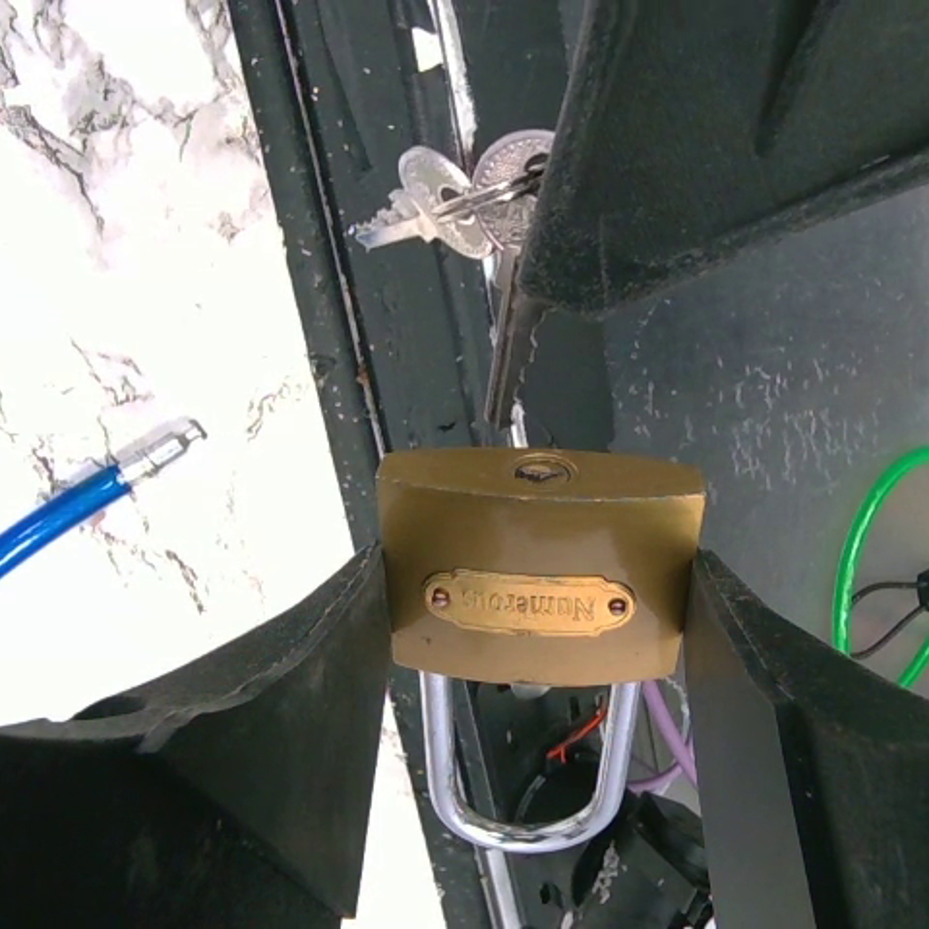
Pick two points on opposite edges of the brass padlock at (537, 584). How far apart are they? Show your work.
Physical span ≈ 4.4 cm
Opposite edges: (534, 683), (542, 452)
Apparent span = √((542 - 534)² + (683 - 452)²) = 231 px
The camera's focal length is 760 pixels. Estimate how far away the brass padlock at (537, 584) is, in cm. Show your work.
Depth = focal length · physical span / apparent span = 760 · 4.4 / 231 = 14.5 cm
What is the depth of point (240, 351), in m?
0.299
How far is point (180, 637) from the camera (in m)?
0.307
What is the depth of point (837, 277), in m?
0.494
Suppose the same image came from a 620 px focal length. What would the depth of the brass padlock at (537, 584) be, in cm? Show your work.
Depth = focal length · physical span / apparent span = 620 · 4.4 / 231 = 11.8 cm
